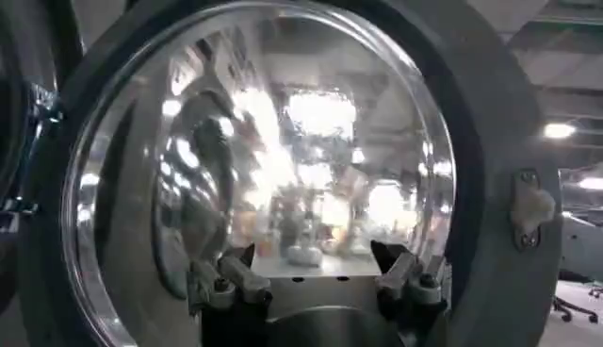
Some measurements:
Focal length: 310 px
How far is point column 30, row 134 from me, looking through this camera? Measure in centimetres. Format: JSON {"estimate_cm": 37.4}
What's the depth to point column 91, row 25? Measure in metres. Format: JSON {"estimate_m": 0.441}
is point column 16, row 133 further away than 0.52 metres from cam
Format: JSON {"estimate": false}
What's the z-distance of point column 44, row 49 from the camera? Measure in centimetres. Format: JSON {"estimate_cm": 38.4}
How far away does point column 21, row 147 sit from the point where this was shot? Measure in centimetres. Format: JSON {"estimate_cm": 36.7}
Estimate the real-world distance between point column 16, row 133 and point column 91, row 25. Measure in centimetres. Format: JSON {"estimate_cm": 18.5}
